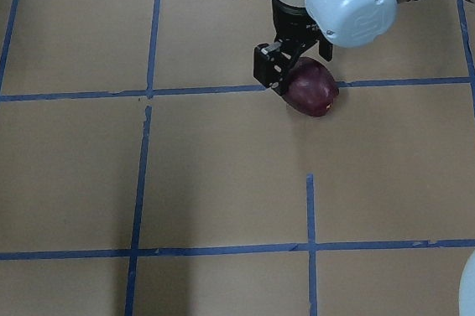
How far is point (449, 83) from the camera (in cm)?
87.0
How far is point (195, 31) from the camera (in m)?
0.940
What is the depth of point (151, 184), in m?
0.834
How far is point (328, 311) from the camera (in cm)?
74.8
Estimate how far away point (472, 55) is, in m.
0.896
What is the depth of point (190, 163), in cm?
84.3
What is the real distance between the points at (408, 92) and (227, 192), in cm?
30.2
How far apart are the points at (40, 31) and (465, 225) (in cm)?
71.8
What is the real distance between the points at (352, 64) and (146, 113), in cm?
31.9
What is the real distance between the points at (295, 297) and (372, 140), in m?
0.240
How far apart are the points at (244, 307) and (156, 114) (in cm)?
30.7
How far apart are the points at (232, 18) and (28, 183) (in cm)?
39.1
